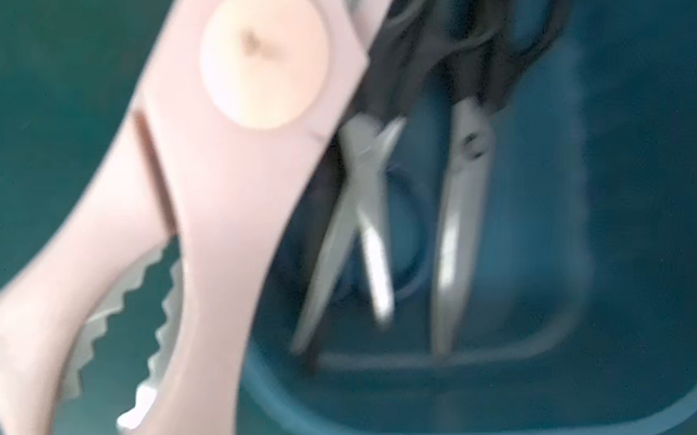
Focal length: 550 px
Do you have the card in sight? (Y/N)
N
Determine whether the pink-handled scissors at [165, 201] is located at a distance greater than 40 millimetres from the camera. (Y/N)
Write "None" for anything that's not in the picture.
Y
